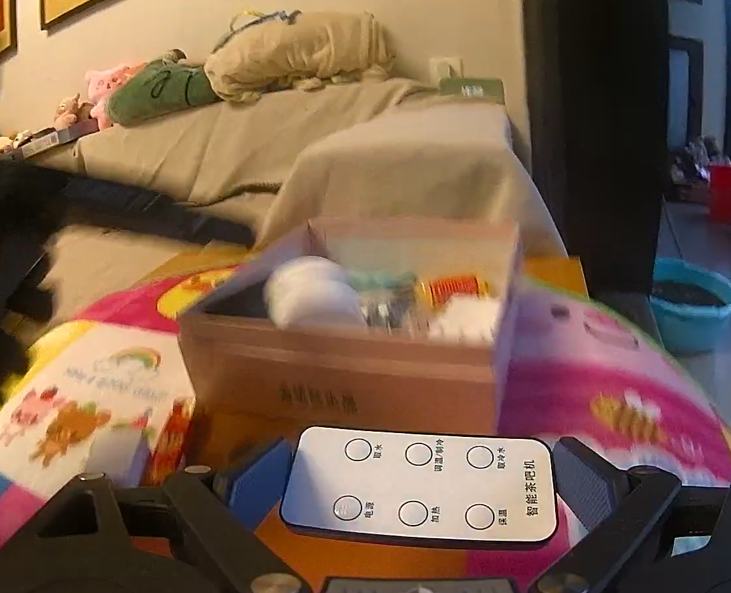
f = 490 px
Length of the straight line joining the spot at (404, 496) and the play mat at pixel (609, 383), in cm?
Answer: 23 cm
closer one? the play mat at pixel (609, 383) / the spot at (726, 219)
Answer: The play mat at pixel (609, 383)
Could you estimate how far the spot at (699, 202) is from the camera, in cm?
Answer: 248 cm
